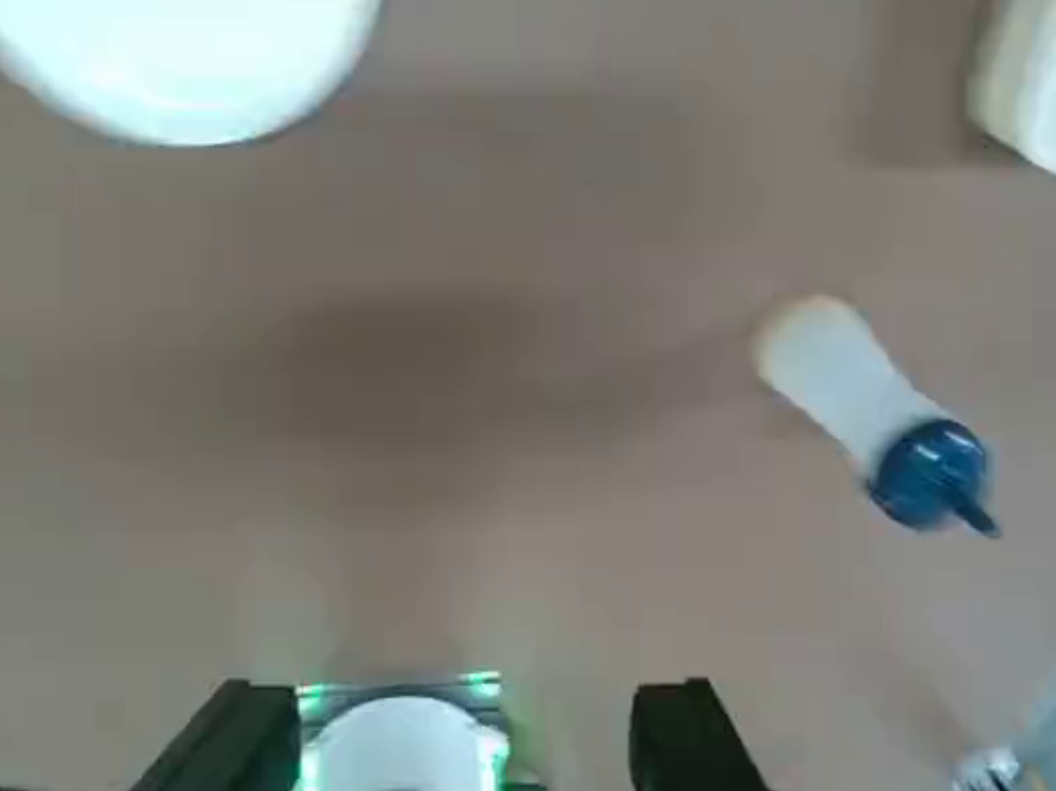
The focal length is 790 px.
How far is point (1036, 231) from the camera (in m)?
0.51
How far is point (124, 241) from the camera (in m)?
0.43
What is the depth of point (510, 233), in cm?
45.7
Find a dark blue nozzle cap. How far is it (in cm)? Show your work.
Pixel: (929, 480)
Edges: (876, 470), (987, 479)
Size in pixels = √((987 − 876)² + (479 − 470)²) = 111 px
Real size ≈ 5.5 cm
Distance from the camera = focal length × real size / size in pixels = 790 × 5.5 / 111 = 39.1 cm
